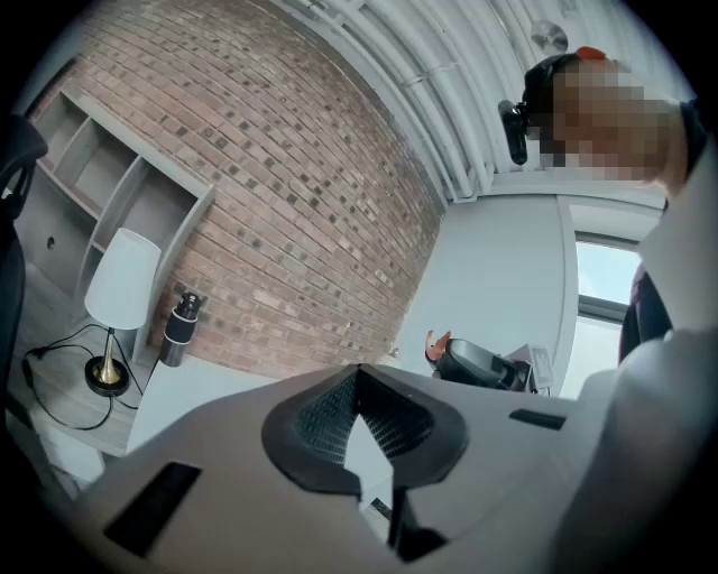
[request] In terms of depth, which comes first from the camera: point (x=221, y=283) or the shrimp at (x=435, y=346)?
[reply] It looks like the shrimp at (x=435, y=346) is nearer.
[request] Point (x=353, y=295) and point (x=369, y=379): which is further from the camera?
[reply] Point (x=353, y=295) sits farther back.
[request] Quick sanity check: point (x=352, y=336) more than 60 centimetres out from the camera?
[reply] yep
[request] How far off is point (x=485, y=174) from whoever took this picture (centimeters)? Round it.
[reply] Estimated at 100 centimetres.
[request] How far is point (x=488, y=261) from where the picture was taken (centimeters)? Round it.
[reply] That's 115 centimetres.
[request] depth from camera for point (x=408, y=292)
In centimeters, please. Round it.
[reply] Maybe 131 centimetres.
